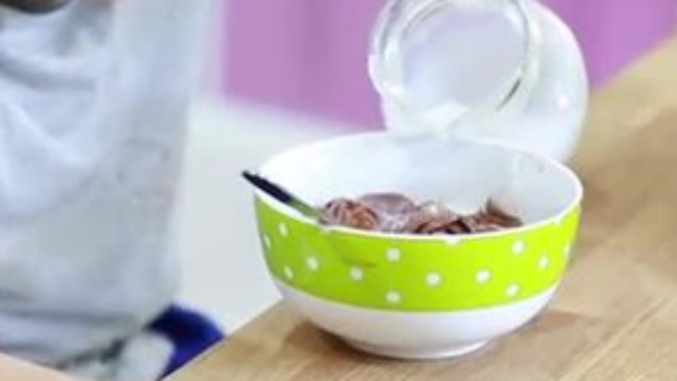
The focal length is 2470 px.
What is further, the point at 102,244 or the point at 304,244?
the point at 102,244

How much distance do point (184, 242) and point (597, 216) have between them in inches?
39.6

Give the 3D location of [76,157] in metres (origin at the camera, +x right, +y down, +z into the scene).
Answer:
(-0.14, -0.02, 1.37)

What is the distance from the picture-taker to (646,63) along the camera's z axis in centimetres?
148

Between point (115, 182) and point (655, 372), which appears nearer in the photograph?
point (655, 372)

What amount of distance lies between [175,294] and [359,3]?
3.77 feet

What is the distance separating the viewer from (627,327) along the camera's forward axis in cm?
113

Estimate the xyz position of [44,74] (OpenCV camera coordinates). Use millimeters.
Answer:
(-157, -62, 1323)

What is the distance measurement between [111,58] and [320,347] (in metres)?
0.34

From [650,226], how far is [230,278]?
0.99 m

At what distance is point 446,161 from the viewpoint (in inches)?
47.5

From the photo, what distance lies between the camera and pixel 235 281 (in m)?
2.20

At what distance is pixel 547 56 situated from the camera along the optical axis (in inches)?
50.3

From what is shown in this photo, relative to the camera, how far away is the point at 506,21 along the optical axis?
126 centimetres

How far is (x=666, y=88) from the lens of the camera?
145 cm

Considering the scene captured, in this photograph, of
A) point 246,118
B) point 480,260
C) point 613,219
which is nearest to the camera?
point 480,260

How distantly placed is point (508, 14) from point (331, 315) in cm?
24

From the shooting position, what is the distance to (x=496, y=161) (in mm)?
1192

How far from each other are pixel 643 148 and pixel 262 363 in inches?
13.6

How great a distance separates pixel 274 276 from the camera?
1.12m

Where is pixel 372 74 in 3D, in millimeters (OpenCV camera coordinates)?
(18, -60, 1272)

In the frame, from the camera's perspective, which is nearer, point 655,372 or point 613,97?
point 655,372

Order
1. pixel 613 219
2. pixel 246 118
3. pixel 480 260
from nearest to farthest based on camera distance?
1. pixel 480 260
2. pixel 613 219
3. pixel 246 118
